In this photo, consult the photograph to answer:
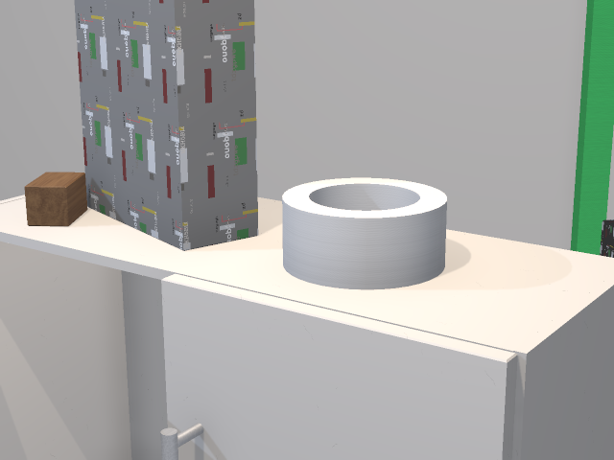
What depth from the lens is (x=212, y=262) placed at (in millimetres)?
738

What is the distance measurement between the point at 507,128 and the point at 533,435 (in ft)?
10.81

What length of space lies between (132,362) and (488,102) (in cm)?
293.1

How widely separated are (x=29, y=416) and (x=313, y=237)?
41.3 centimetres

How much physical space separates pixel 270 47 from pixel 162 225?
3.25m

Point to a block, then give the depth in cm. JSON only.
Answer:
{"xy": [56, 198], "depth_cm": 82.1}

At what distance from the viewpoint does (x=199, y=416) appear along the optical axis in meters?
0.71

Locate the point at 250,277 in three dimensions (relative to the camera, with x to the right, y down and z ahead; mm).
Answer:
(-38, 32, 705)

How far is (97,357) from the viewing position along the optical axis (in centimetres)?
102.3

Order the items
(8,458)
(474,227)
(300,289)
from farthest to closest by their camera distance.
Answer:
(474,227), (8,458), (300,289)

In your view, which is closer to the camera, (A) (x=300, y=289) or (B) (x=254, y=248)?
(A) (x=300, y=289)

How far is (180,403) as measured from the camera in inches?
28.35

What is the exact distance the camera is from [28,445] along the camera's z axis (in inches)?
38.00

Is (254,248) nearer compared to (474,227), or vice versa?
(254,248)

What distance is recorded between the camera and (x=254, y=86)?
76.8cm

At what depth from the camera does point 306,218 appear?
68.3cm

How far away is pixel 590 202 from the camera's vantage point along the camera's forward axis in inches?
148.43

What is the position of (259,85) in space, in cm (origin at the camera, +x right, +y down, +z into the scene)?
(-18.1, -55.0, 401.5)
